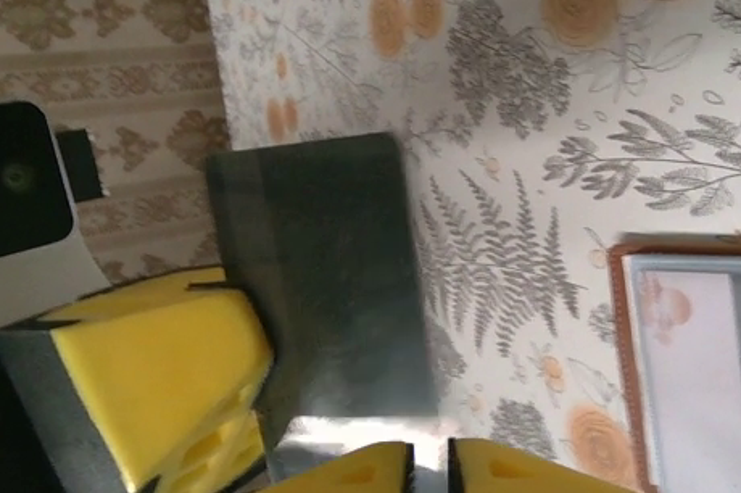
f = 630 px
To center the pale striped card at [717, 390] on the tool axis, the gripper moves 10 centimeters right and 7 centimeters down.
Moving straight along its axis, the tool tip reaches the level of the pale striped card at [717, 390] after 10 centimeters.
